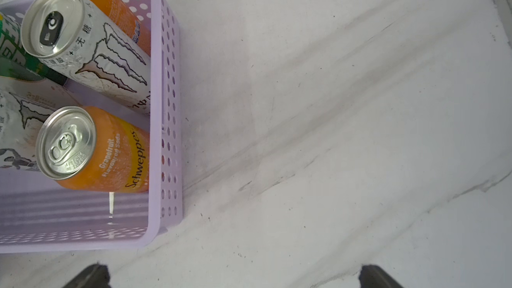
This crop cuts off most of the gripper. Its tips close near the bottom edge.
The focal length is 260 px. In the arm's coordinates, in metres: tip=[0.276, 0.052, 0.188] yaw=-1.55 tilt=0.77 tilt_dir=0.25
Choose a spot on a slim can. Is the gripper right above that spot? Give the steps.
Slim can: at (93, 149)
Spot straight below the gripper: (272, 237)
Gap right in the picture ≈ -0.123 m
Gap up in the picture ≈ 0.063 m
Picture right, in the arm's axes = (cos(yaw), sin(yaw)) = (cos(-1.55), sin(-1.55)) = (0.021, -1.000)
Picture up, in the arm's axes = (-sin(yaw), cos(yaw)) = (1.000, 0.021)
Move = gap right × picture right + gap up × picture up = -0.123 × (0.021, -1.000) + 0.063 × (1.000, 0.021) = (0.060, 0.124) m
Goal = tip + move = (0.276, 0.052) + (0.060, 0.124) = (0.336, 0.176) m
Distance to move = √(0.060² + 0.124²) = 0.138 m
Lined up (within 0.02 m)? 0.138 ≥ 0.02, so no
